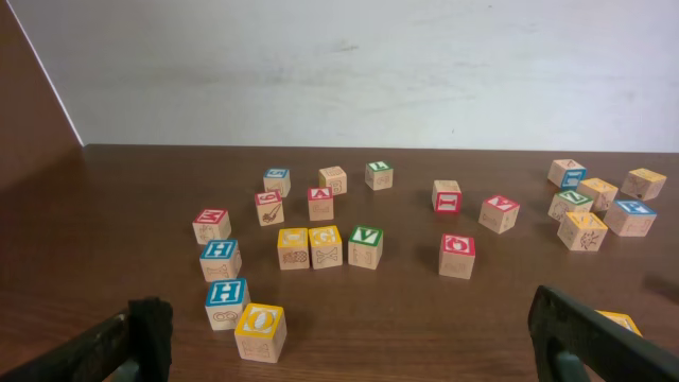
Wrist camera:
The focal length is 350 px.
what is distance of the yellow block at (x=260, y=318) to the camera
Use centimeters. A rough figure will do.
Around 26 cm.

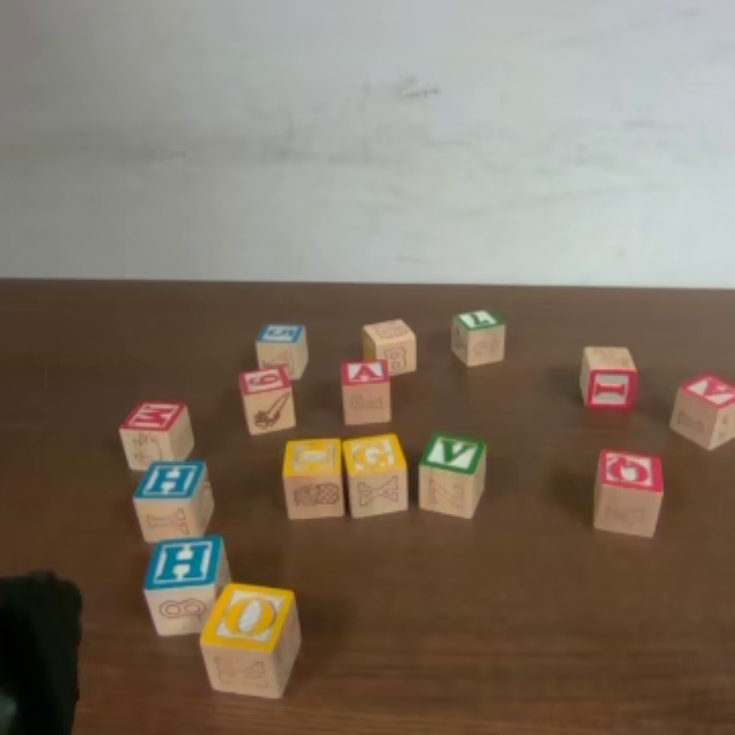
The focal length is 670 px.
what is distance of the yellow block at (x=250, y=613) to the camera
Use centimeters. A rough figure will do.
Around 26 cm.

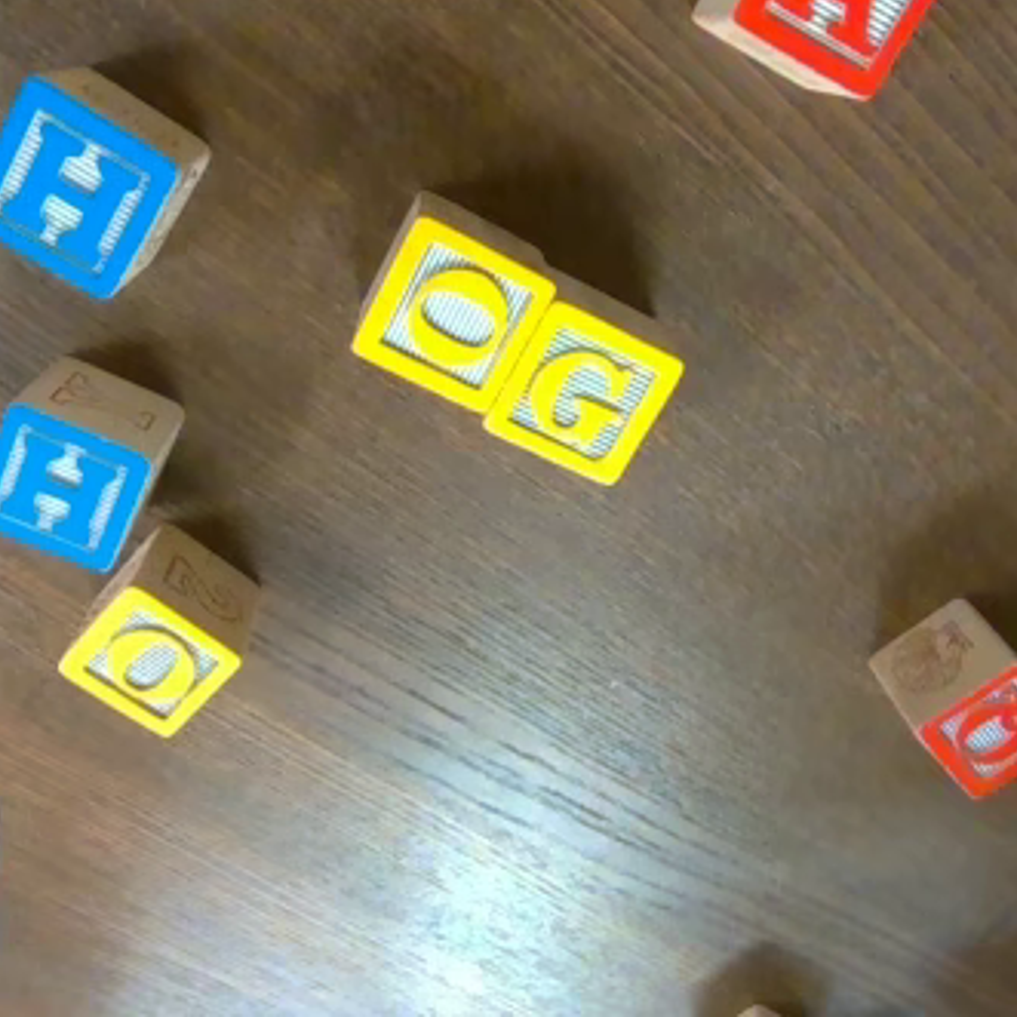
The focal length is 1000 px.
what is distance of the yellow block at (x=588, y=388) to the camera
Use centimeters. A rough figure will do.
Around 20 cm.

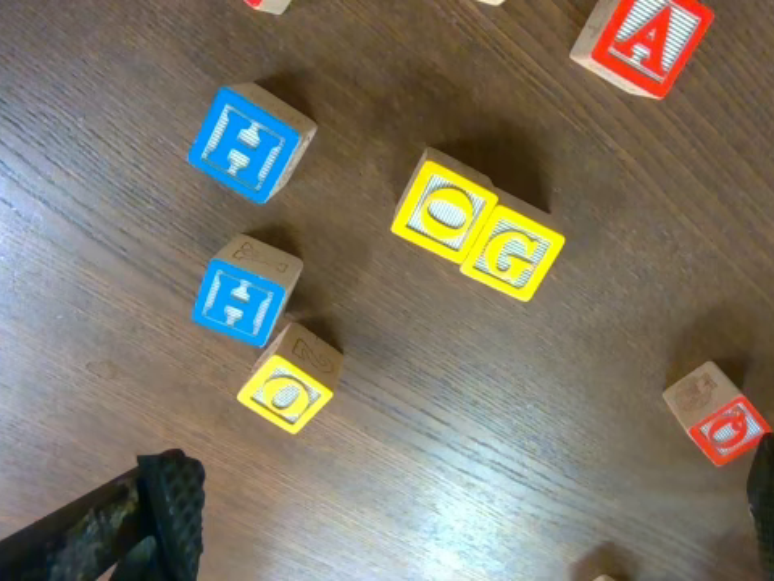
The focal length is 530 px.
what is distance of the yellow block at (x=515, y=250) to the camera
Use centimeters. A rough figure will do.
Around 20 cm.

